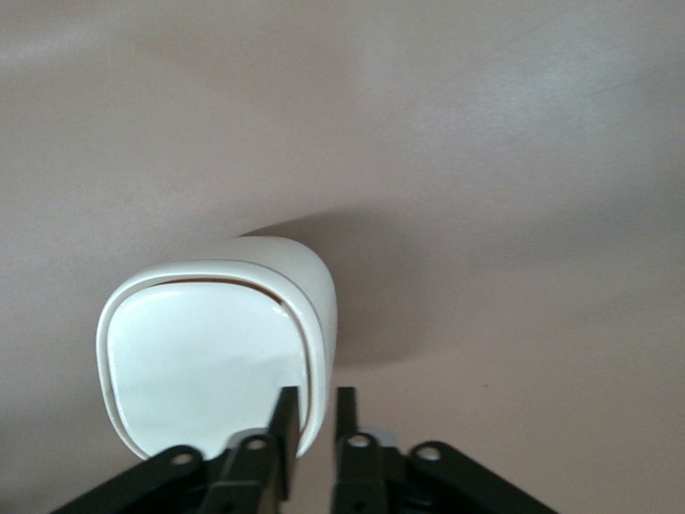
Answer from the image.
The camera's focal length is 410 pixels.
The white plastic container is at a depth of 0.224 metres.
